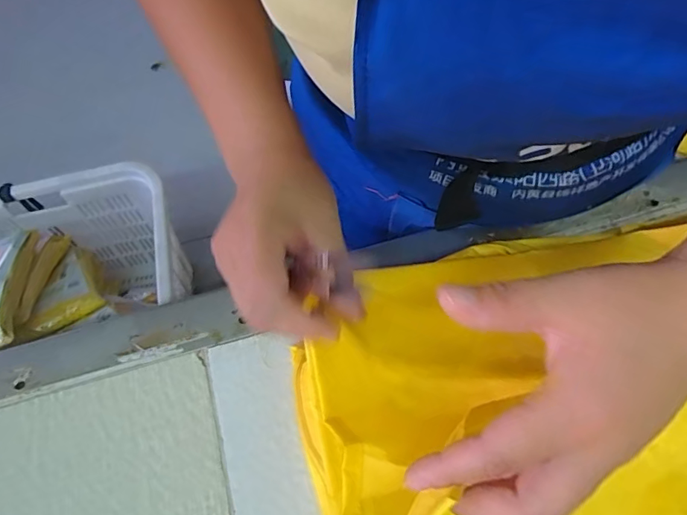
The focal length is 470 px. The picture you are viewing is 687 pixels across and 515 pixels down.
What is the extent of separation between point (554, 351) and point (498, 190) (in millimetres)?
175

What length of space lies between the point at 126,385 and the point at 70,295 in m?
0.730

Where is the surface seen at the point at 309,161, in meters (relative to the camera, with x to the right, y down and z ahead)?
(-0.021, -0.057, 0.275)

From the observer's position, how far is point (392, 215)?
44.2 centimetres

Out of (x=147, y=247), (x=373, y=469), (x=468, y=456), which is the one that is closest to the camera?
(x=468, y=456)

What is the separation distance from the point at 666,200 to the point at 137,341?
1.551 ft

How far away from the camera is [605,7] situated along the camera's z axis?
0.496 ft

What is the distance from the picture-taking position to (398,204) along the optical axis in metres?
0.414

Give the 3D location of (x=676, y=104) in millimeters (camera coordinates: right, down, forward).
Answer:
(131, -61, 191)

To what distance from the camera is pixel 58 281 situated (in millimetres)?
1027

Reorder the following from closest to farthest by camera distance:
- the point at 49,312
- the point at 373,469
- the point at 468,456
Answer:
the point at 468,456 < the point at 373,469 < the point at 49,312

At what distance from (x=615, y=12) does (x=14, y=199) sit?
1.186 meters

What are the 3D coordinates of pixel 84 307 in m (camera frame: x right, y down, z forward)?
(-0.553, 0.106, 0.982)

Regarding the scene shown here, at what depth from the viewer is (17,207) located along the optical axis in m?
1.026

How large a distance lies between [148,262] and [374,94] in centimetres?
127.2

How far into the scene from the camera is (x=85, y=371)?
373 millimetres

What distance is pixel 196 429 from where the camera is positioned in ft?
1.163

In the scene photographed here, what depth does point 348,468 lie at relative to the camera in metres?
0.273

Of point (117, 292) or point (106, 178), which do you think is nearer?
point (106, 178)

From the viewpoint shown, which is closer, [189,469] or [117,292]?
[189,469]

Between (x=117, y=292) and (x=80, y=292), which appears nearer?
(x=80, y=292)

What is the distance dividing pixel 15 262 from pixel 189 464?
2.726 feet

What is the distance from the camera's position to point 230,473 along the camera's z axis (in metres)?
0.336
